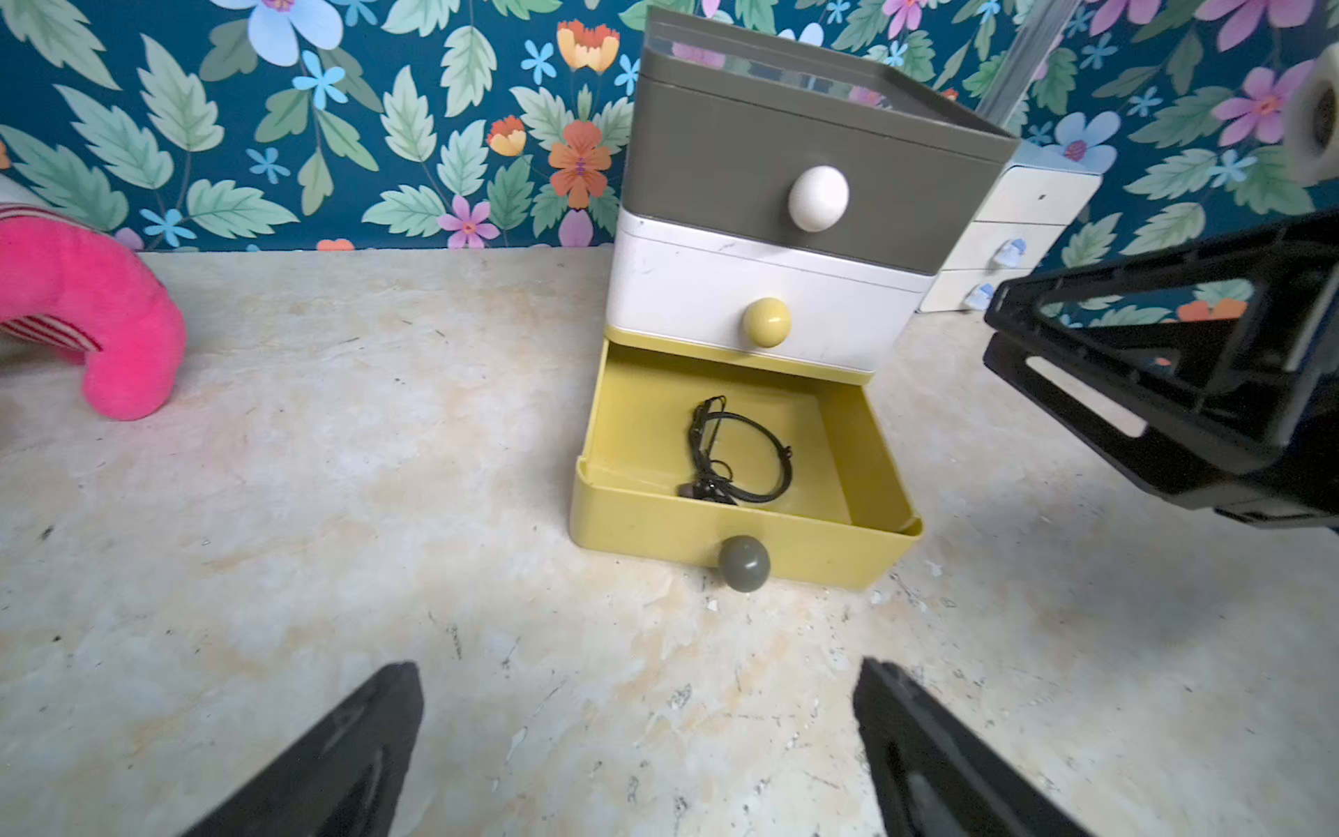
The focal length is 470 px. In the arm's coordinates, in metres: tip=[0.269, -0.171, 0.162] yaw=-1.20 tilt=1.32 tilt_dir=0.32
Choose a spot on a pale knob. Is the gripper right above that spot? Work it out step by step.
Pale knob: at (820, 193)
Going straight down, the gripper lands: below the picture
Error right in the picture ≈ 0.080 m
Error up in the picture ≈ 0.206 m
Picture right, in the arm's axes = (cos(yaw), sin(yaw)) = (cos(-1.20), sin(-1.20)) = (0.362, -0.932)
Picture up, in the arm's axes = (-sin(yaw), cos(yaw)) = (0.932, 0.362)
Move = error right · picture right + error up · picture up = 0.080 · (0.362, -0.932) + 0.206 · (0.932, 0.362) = (0.221, 0.000) m
Goal = tip + move = (0.269, -0.171) + (0.221, 0.000) = (0.490, -0.171) m
Distance to move = √(0.221² + 0.000²) = 0.221 m
Lined up (within 0.02 m)? 0.221 ≥ 0.02, so no
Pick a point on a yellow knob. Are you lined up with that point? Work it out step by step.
Yellow knob: at (764, 315)
Going straight down, the gripper lands: below the picture
Error right in the picture ≈ 0.077 m
Error up in the picture ≈ 0.212 m
Picture right, in the arm's axes = (cos(yaw), sin(yaw)) = (cos(-1.20), sin(-1.20)) = (0.362, -0.932)
Picture up, in the arm's axes = (-sin(yaw), cos(yaw)) = (0.932, 0.362)
Move = error right · picture right + error up · picture up = 0.077 · (0.362, -0.932) + 0.212 · (0.932, 0.362) = (0.225, 0.005) m
Goal = tip + move = (0.269, -0.171) + (0.225, 0.005) = (0.494, -0.166) m
Distance to move = √(0.225² + 0.005²) = 0.225 m
Lined up (within 0.02 m)? 0.225 ≥ 0.02, so no
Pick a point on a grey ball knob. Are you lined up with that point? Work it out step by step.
Grey ball knob: at (746, 565)
Going straight down, the gripper lands: below the picture
Error right in the picture ≈ 0.074 m
Error up in the picture ≈ 0.101 m
Picture right, in the arm's axes = (cos(yaw), sin(yaw)) = (cos(-1.20), sin(-1.20)) = (0.362, -0.932)
Picture up, in the arm's axes = (-sin(yaw), cos(yaw)) = (0.932, 0.362)
Move = error right · picture right + error up · picture up = 0.074 · (0.362, -0.932) + 0.101 · (0.932, 0.362) = (0.121, -0.032) m
Goal = tip + move = (0.269, -0.171) + (0.121, -0.032) = (0.390, -0.203) m
Distance to move = √(0.121² + (-0.032)²) = 0.125 m
Lined up (within 0.02 m)? 0.125 ≥ 0.02, so no
